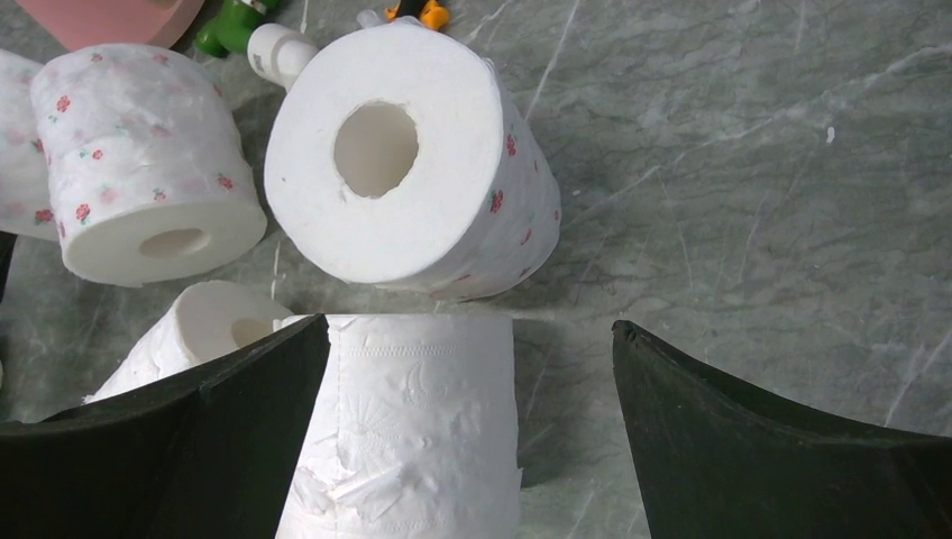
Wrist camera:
Which direction should the plain embossed roll at pixel (408, 474) be pushed, toward the camera or away from the camera, so it ends up the same distance from the lens as the rose-dotted paper towel roll at pixel (159, 216)?
away from the camera

If the wrist camera rolled 180 degrees about its lens axis, on which side of the rose-dotted paper towel roll at pixel (159, 216) would the plain embossed roll at pixel (408, 474) appear, right or left?
left

Is the horizontal gap from the rose-dotted paper towel roll at pixel (159, 216) to the right edge bigger than half the image width?
yes

In a depth map where nearer surfaces are rendered brighter, which of the rose-dotted paper towel roll at pixel (159, 216) or the plain embossed roll at pixel (408, 474) would appear darker?
the rose-dotted paper towel roll

